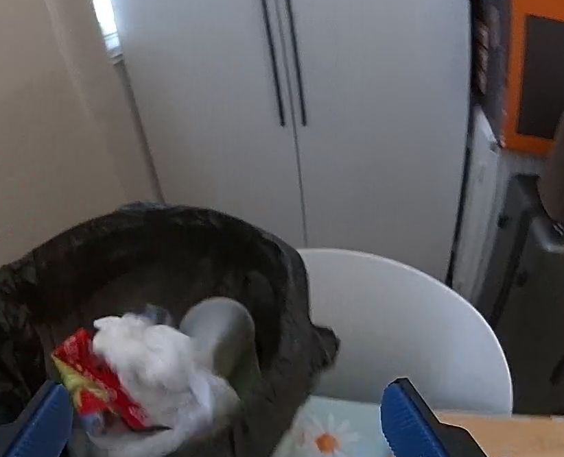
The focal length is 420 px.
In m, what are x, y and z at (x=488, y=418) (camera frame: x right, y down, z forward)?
(0.193, 0.163, 0.320)

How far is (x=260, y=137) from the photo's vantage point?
48.99 inches

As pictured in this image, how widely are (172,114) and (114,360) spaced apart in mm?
1112

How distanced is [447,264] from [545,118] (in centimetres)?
71.4

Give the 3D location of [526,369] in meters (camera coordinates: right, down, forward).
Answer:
(0.591, 0.309, 0.837)

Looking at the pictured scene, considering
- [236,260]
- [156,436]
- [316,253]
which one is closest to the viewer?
[156,436]

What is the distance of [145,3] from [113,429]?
3.779ft

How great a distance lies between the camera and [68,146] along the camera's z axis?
0.767 metres

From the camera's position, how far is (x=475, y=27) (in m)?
0.928

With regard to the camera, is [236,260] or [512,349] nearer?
[236,260]

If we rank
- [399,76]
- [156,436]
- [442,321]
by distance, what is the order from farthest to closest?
[399,76] → [442,321] → [156,436]

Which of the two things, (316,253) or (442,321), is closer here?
(442,321)

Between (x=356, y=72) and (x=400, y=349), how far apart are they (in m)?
0.848

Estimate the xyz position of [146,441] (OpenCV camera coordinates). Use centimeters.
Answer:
(-8.4, 13.6, 23.4)

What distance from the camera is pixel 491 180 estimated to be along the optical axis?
0.953 meters

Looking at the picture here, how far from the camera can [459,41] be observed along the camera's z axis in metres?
0.947

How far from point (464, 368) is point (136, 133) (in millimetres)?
1182

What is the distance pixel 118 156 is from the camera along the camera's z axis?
1.130 meters

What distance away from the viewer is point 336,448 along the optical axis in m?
0.336

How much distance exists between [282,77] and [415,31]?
0.387 meters

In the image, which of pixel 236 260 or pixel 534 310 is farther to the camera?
pixel 534 310

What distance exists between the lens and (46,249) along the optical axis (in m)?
0.310

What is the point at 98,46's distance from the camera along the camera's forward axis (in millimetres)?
989
